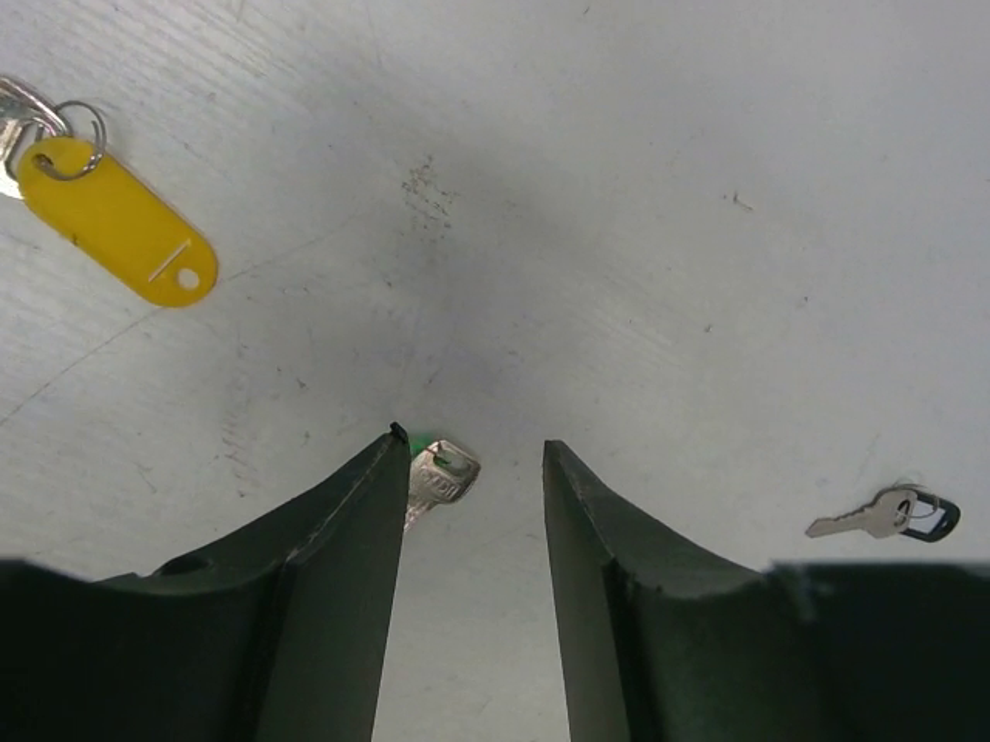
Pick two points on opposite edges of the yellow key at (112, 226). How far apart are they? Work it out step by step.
True size ≈ 2.3 cm
Edges: (90, 255), (144, 186)
Apparent size = √((144 - 90)² + (255 - 186)²) = 88 px
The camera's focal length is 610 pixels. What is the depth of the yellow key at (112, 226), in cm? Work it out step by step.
Distance = focal length · true size / apparent size = 610 · 2.3 / 88 = 15.9 cm
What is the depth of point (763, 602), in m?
0.033
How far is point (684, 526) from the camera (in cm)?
24.6
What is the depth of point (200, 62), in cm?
14.8
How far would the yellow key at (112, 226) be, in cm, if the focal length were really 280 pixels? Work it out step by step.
Distance = focal length · true size / apparent size = 280 · 2.3 / 88 = 7.3 cm
